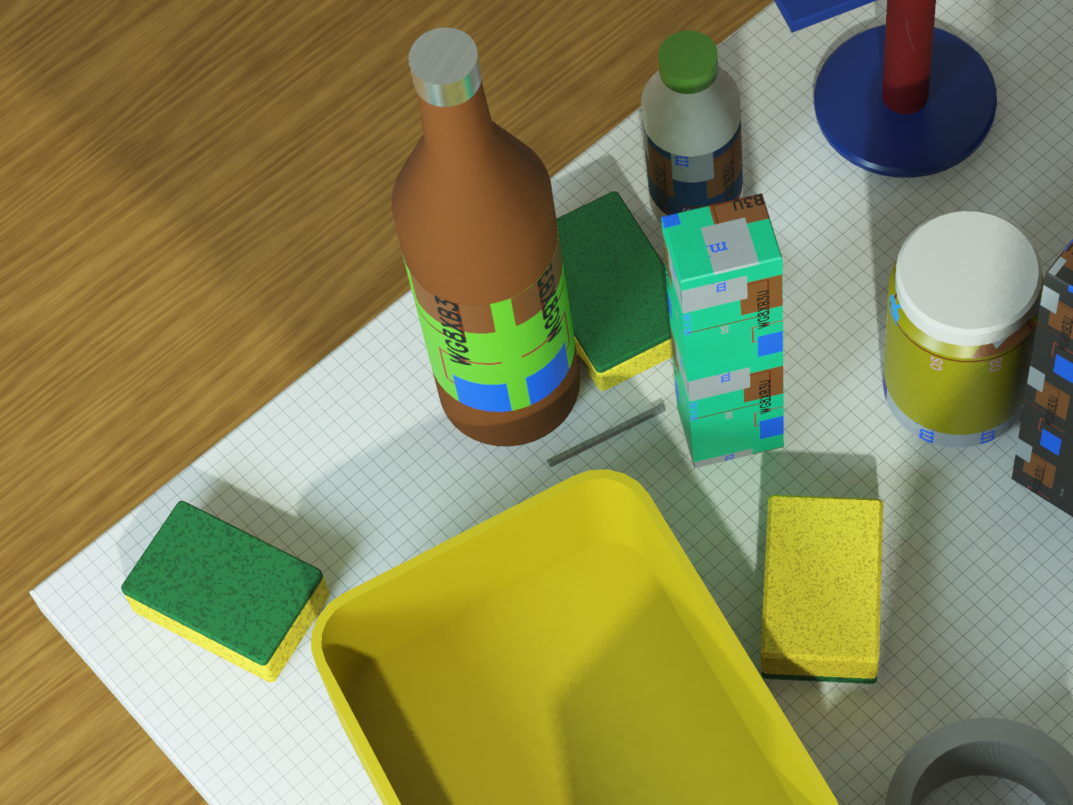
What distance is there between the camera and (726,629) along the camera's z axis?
1.252m

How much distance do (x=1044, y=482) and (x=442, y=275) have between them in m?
0.331

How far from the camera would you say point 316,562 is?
4.505 ft

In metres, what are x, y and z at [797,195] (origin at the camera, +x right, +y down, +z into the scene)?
(0.142, -0.113, 1.451)

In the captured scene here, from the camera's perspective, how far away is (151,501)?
1398mm

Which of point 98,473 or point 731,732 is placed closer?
point 731,732

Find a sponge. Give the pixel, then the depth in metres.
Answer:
(226, 590), 1.337 metres

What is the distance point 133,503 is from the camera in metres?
2.231

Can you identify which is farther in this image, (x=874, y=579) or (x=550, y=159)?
(x=550, y=159)

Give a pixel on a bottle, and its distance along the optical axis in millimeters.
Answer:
(691, 128), 1357 millimeters

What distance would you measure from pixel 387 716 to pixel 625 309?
0.249 metres

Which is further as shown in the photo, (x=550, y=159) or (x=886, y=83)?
(x=550, y=159)

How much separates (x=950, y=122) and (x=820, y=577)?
29.3cm

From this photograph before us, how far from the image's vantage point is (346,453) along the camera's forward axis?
140.1 centimetres

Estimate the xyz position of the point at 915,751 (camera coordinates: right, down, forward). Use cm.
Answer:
(17.8, 16.4, 124.8)

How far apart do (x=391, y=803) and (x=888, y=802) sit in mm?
231

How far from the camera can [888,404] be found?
1.379 metres

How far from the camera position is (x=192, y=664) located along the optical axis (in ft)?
4.438

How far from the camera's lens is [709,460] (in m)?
1.374
